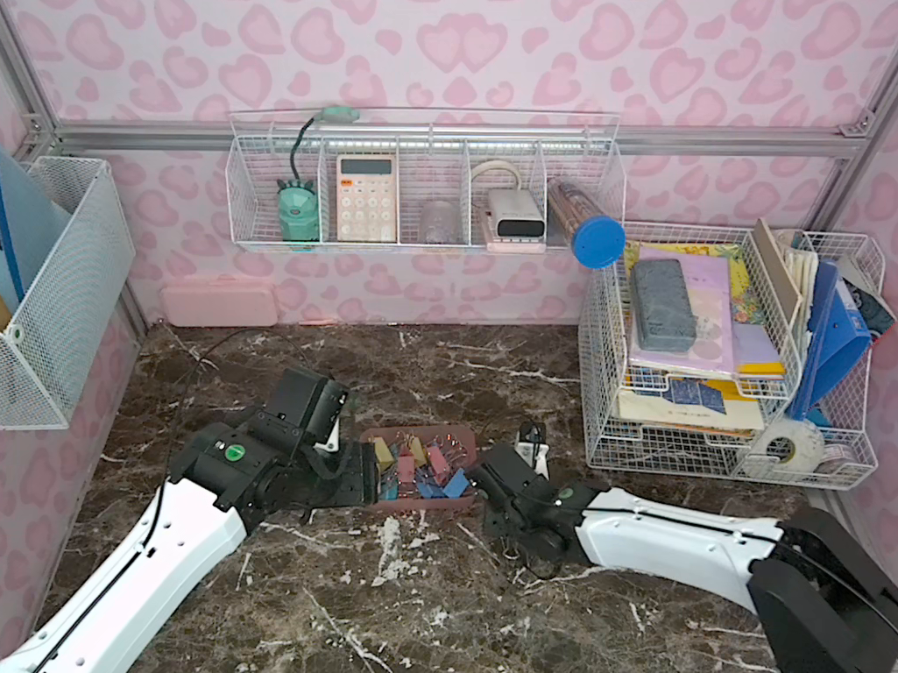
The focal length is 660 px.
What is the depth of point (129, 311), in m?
1.207
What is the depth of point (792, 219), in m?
1.094
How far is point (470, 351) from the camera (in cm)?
119.0
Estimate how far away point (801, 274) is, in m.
0.888
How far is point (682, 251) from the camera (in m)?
1.041
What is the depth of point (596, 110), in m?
0.966
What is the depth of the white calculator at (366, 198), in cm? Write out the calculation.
True size ≈ 12.9 cm
Endpoints: (366, 153), (366, 243)
Size in pixels = 243 - 153 = 90 px
Depth = focal length · true size / size in pixels = 660 · 12.9 / 90 = 94.6 cm
